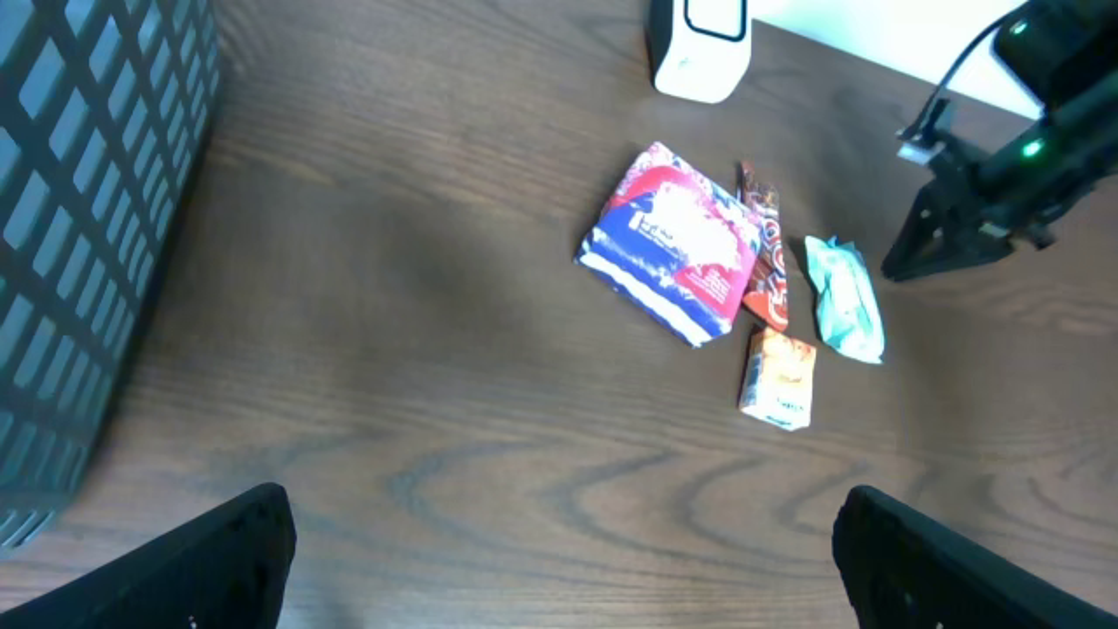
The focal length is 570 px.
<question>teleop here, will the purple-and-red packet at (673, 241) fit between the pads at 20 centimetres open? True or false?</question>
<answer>true</answer>
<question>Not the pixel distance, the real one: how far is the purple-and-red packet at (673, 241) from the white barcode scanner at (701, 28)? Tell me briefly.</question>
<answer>Roughly 22 centimetres.</answer>
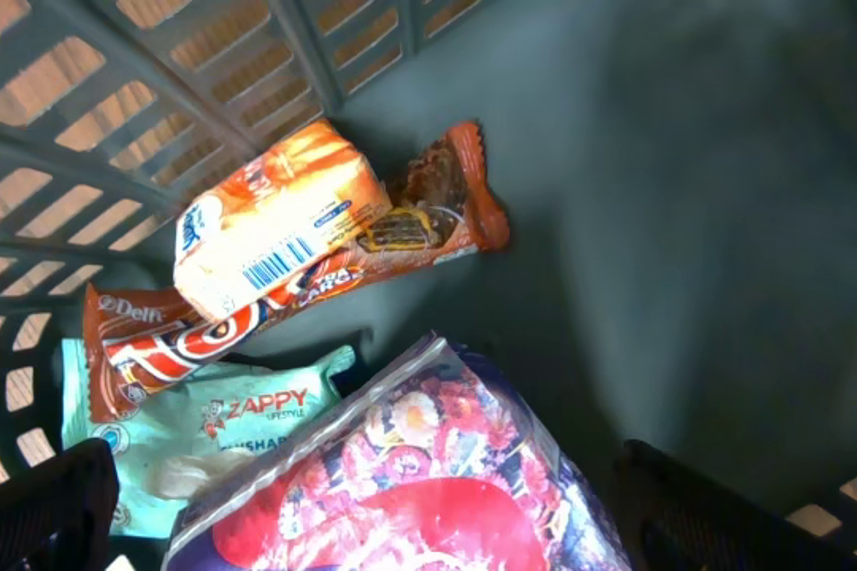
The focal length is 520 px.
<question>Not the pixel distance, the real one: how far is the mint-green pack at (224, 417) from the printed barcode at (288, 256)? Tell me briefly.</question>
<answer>Roughly 7 centimetres.</answer>
